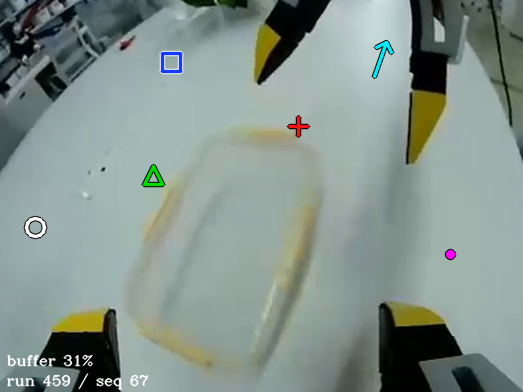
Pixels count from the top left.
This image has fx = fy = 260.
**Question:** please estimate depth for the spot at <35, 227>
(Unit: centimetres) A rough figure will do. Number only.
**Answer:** 33

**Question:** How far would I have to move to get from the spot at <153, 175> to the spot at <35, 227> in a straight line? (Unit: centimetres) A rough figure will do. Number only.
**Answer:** 27

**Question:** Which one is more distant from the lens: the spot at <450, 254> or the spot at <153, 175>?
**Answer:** spot at <153, 175>

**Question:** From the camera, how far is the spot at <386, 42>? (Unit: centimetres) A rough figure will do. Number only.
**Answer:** 39

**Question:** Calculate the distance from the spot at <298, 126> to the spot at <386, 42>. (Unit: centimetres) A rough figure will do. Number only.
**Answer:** 29

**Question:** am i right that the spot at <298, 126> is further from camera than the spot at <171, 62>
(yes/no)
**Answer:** No.

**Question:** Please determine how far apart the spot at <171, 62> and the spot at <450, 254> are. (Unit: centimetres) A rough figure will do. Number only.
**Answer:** 62

